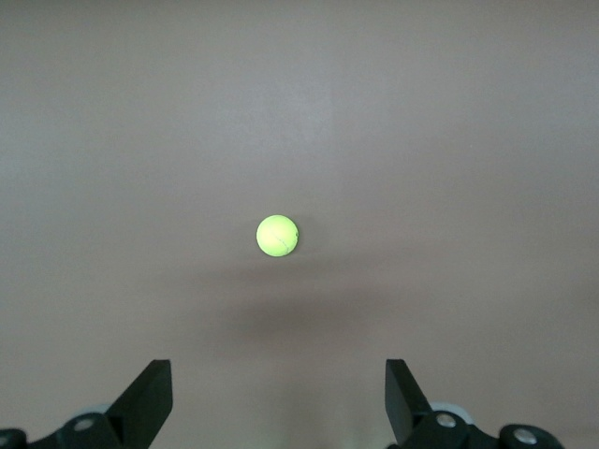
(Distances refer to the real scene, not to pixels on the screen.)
How distant is pixel x=264, y=45 from pixel x=561, y=128? Tell me briefly.
Just about 49.2 cm.
What is the distance between the camera and pixel x=264, y=45? Answer in a sentence.
The camera is 55.6 cm from pixel x=264, y=45.
What is the distance between the camera and pixel x=561, y=128? Tell me briefly.
58.0 cm or so.
Estimate, in the real 3D scene, the distance from pixel x=314, y=289 to pixel x=293, y=18. Answer in a sentence.
The distance is about 43.2 cm.
how far away is pixel x=293, y=18 from the camera in this shot
Answer in a sentence.
It's 55.0 cm away.
If I'm looking through this camera, how far away is pixel x=249, y=109? Tell me briefly.
57.1 cm.
